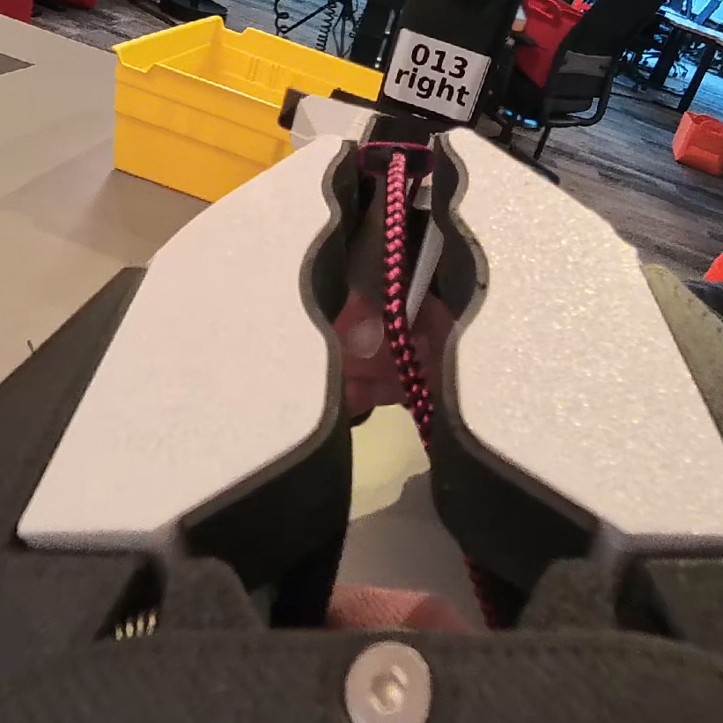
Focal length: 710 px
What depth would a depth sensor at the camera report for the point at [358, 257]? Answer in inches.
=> 8.5
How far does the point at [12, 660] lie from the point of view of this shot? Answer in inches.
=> 2.5
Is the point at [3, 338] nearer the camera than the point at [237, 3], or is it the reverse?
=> point at [3, 338]
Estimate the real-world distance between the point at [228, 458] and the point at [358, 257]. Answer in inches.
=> 5.8
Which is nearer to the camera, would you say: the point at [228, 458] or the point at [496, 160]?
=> point at [228, 458]
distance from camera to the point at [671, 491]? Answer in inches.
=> 2.7
